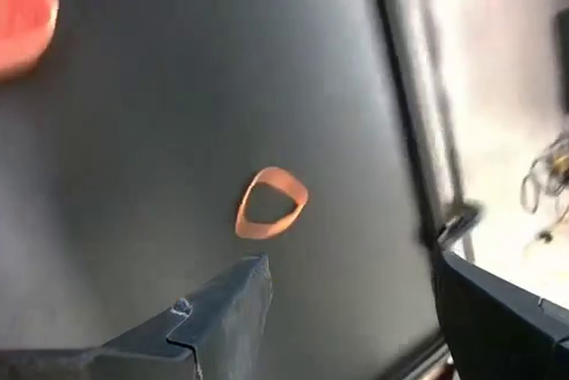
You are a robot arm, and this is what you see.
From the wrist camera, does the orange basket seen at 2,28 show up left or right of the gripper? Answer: Left.
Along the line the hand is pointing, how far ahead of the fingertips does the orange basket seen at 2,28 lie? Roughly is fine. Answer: 15 cm.
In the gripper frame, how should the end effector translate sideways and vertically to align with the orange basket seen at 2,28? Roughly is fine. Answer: Left: 20 cm, up: 8 cm.
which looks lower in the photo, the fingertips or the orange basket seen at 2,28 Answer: The fingertips.
